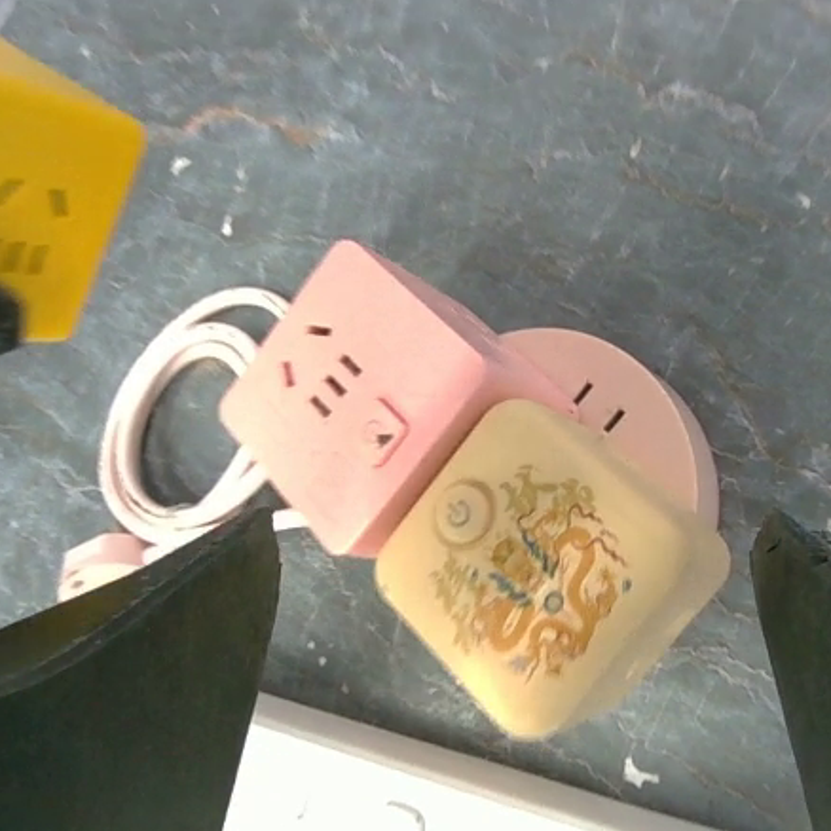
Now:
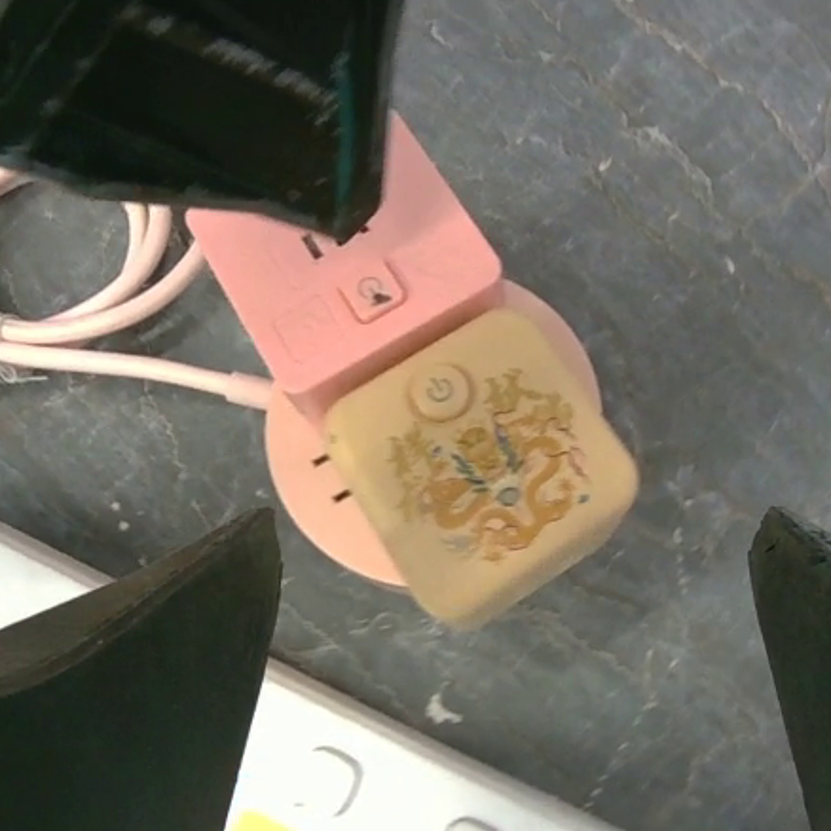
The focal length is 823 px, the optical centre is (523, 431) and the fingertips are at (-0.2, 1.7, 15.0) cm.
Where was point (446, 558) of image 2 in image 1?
[512, 681]
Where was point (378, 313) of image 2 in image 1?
[388, 453]
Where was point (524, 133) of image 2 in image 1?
[547, 153]
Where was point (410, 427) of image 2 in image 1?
[446, 558]
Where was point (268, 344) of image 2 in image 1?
[309, 514]
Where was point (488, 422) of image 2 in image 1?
[514, 530]
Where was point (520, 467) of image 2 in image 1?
[556, 569]
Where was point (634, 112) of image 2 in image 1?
[649, 77]
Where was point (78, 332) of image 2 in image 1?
[230, 504]
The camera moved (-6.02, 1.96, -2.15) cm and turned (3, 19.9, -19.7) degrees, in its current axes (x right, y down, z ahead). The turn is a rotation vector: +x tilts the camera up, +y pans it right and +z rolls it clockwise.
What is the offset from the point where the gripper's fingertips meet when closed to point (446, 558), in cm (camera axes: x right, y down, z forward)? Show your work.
In image 1: (512, 681)
Lens distortion: small
Without the rotation = (512, 681) rotated by (-3, -19.9, 19.7) degrees = (111, 680)
Parallax in x = 111 − 446 = -335 px
Pixels from centre = 111 − 523 = -412 px
Depth = (focal length × move right − pixels from centre × move ahead) ÷ parallax = (823 × (-6.02) − (-412) × (-2.15)) ÷ (-335) = (-4954.46 − 885.8) ÷ (-335) = -5840.26 ÷ (-335) = 17.4 cm
Right of the camera = (x − centre x) × depth ÷ focal length = (446 − 523) × 17.4 ÷ 823 = -1.6 cm
Down from the camera = (y − centre y) × depth ÷ focal length = (558 − 431) × 17.4 ÷ 823 = 2.7 cm
From the fingertips = (right, down, depth) − fingertips = (-1.6, 2.7, 17.4) − (-0.2, 1.7, 15.0) = (-1.4, 1.0, 2.4) cm
Is that point where the fingertips would close? no
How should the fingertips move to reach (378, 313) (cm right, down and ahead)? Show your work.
In image 1: (388, 453)
Lens distortion: small
Without the rotation = (388, 453) rotated by (-3, -19.9, 19.7) degrees = (61, 395)
Parallax in x = 61 − 378 = -317 px
Pixels from centre = 61 − 523 = -462 px
Depth = (focal length × move right − pixels from centre × move ahead) ÷ parallax = (823 × (-6.02) − (-462) × (-2.15)) ÷ (-317) = (-4954.46 − 993.3) ÷ (-317) = -5947.76 ÷ (-317) = 18.8 cm
Right of the camera = (x − centre x) × depth ÷ focal length = (378 − 523) × 18.8 ÷ 823 = -3.3 cm
Down from the camera = (y − centre y) × depth ÷ focal length = (313 − 431) × 18.8 ÷ 823 = -2.7 cm
From the fingertips = (right, down, depth) − fingertips = (-3.3, -2.7, 18.8) − (-0.2, 1.7, 15.0) = (-3.1, -4.4, 3.8) cm
Is that point where the fingertips would close? no
